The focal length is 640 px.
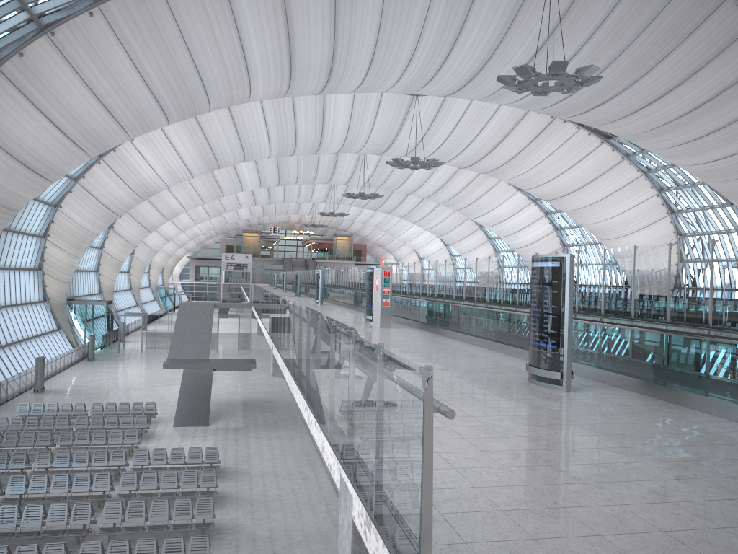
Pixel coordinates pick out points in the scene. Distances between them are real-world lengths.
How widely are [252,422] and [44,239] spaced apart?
2446 centimetres

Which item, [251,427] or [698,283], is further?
[251,427]

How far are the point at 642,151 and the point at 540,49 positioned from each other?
20.2 meters

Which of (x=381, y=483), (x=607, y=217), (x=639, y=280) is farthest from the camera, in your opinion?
(x=607, y=217)

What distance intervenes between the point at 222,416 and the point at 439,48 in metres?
19.8

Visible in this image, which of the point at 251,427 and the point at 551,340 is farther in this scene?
the point at 251,427

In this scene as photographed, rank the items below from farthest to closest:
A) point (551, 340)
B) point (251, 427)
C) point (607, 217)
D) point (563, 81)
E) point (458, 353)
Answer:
point (607, 217) > point (251, 427) > point (563, 81) > point (458, 353) > point (551, 340)

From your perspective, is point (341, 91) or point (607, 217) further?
point (607, 217)

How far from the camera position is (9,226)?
3637 centimetres

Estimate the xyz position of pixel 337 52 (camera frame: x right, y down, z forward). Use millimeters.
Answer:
(-1435, -10273, 29246)

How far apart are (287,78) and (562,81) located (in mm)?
13232

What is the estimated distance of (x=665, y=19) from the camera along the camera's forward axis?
1120 inches

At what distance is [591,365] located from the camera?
1014 cm

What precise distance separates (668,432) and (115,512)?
1337 cm

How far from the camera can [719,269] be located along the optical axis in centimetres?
957

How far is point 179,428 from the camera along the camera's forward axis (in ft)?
87.1

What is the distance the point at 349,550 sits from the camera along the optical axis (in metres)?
4.65

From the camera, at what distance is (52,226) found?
4332 centimetres

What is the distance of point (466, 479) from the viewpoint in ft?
15.5

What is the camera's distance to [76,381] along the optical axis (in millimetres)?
37249

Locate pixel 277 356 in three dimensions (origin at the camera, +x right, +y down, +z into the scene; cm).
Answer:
(-181, 158, 1272)

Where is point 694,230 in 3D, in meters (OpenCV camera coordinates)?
(25.75, -3.68, 50.58)

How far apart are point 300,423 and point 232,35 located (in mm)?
16787
